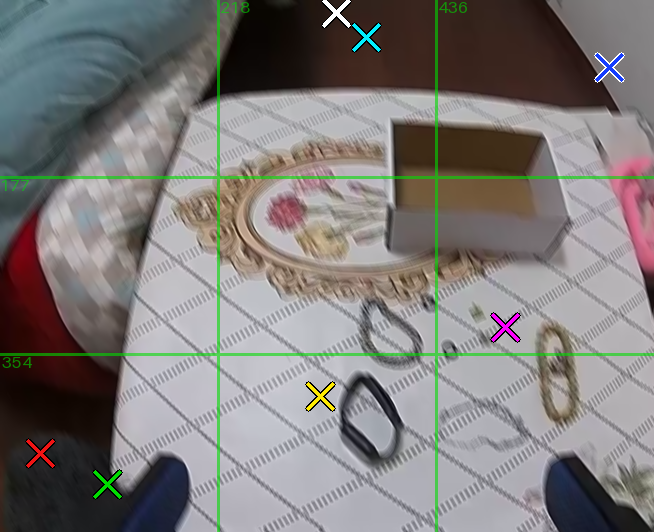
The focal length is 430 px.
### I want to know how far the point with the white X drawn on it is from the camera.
The depth is 1509 mm.

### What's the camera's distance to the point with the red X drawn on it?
It's 305 mm away.

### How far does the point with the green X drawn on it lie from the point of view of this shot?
The point with the green X drawn on it sits about 316 mm away.

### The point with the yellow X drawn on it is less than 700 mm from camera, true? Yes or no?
Yes.

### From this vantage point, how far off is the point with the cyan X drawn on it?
1403 mm.

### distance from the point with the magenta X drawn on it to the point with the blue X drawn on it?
Best guess: 1242 mm.

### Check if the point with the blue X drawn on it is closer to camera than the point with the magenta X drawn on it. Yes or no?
No.

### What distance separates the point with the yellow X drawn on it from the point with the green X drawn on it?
Estimated: 216 mm.

